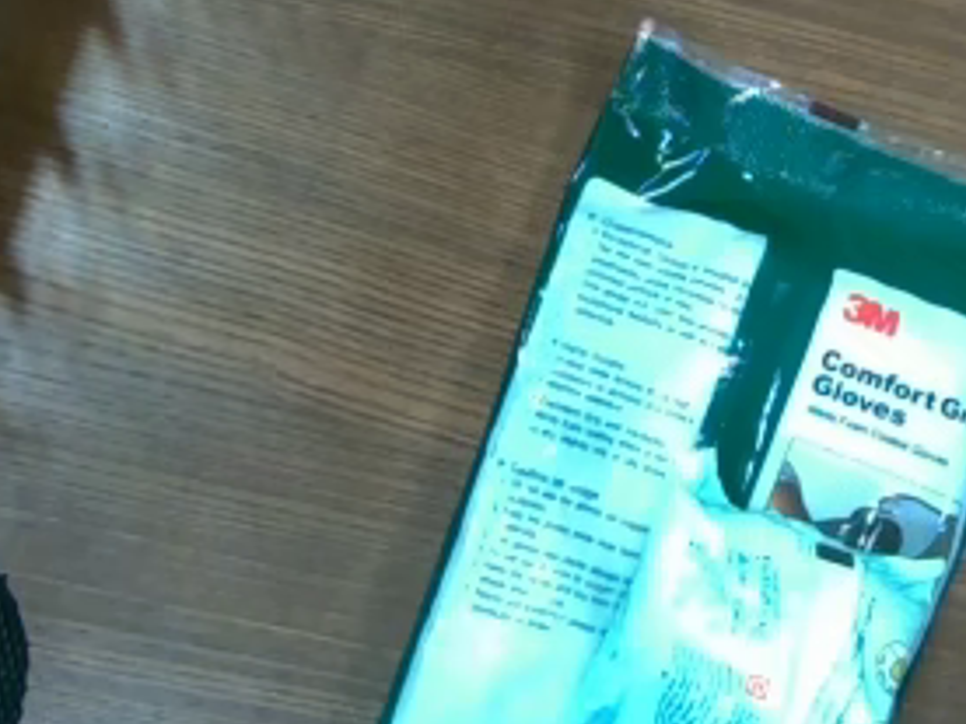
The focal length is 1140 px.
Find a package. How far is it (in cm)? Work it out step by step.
Position in the image: (778, 334)
Opposite edges: (491, 429), (944, 588)
Span in the image = √((944 - 491)² + (588 - 429)²) = 480 px
True span ≈ 12.5 cm
Distance from the camera = focal length · true span / span in the image = 1140 · 12.5 / 480 = 29.7 cm
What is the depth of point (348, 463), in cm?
29.7
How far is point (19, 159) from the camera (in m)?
0.295
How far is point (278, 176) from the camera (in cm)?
30.4
